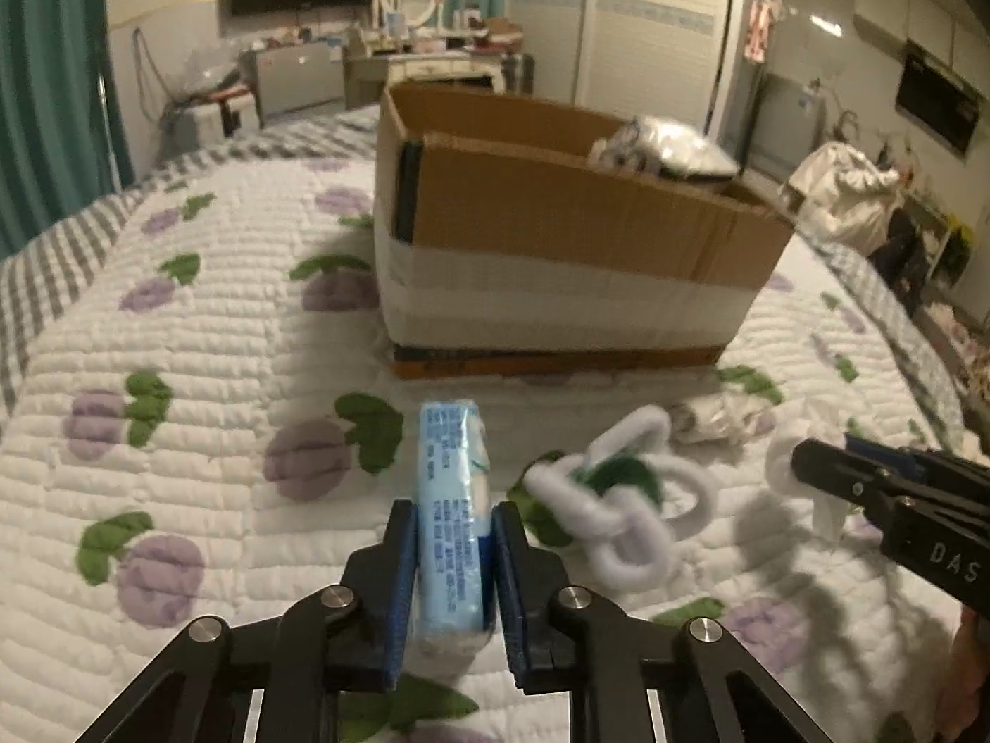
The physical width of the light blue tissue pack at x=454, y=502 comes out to 2 centimetres.
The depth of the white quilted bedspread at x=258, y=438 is 19 centimetres.
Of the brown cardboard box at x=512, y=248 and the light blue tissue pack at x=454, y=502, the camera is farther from the brown cardboard box.
